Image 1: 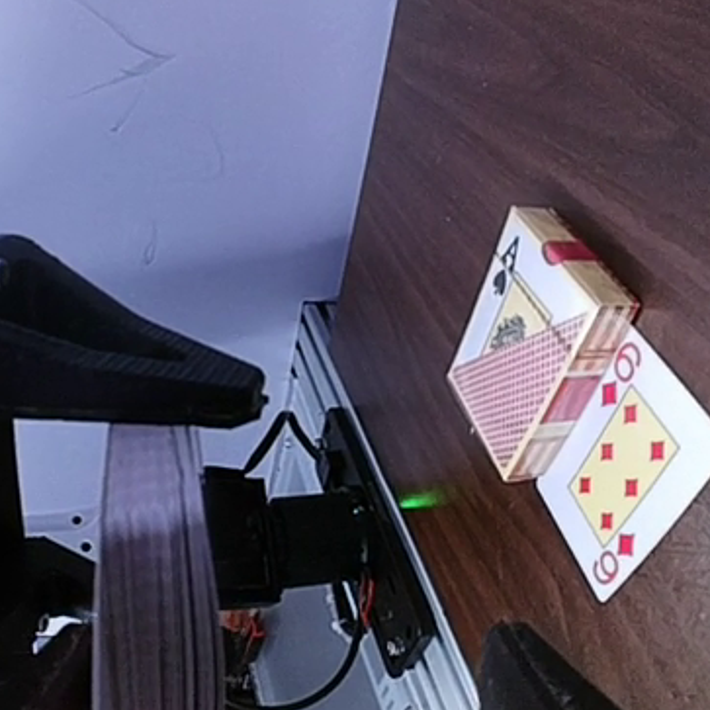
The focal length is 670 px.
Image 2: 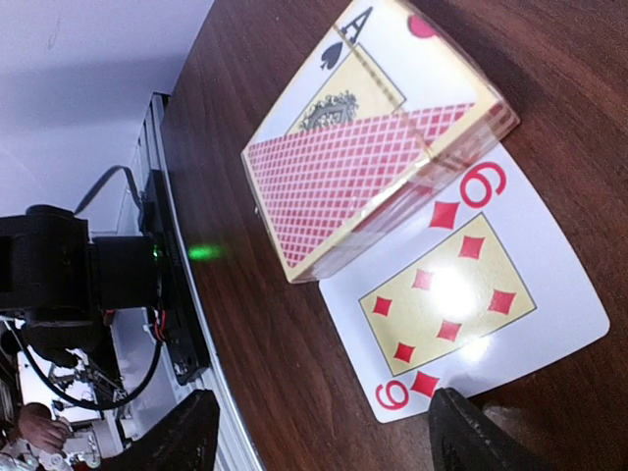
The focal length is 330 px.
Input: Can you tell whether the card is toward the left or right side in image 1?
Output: Right.
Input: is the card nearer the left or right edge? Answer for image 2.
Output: Right.
